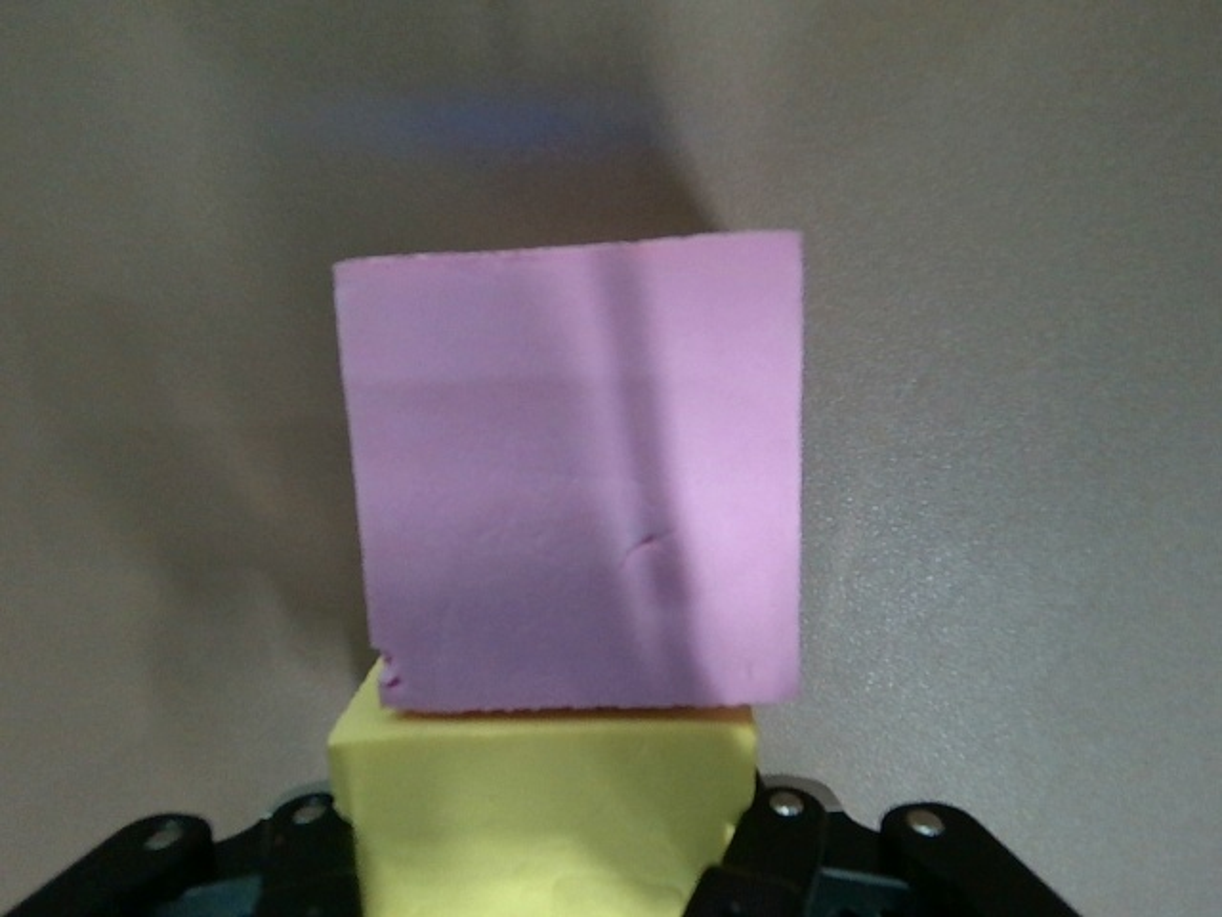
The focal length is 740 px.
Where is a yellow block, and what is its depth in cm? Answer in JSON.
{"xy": [592, 812], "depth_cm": 10.9}
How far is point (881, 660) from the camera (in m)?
0.162
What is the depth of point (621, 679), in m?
0.102
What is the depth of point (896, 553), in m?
0.157
